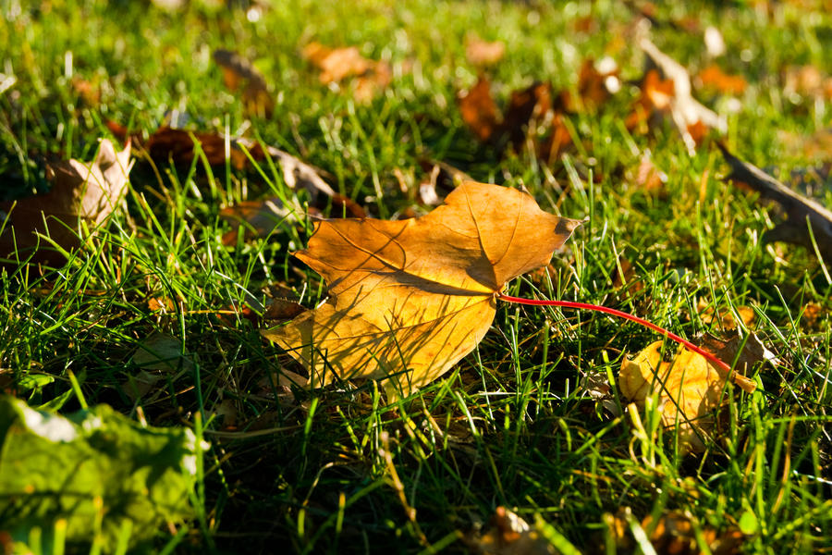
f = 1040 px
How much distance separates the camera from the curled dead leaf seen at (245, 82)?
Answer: About 65.6 centimetres from the camera.
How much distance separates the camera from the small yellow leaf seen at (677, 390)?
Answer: About 39.2 centimetres from the camera.
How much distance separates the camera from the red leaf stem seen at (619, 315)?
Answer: About 39.5 centimetres from the camera.
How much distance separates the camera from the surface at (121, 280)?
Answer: About 43.5 centimetres from the camera.
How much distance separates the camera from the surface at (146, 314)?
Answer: About 42.6 centimetres from the camera.
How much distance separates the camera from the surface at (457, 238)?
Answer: About 38.7 centimetres from the camera.
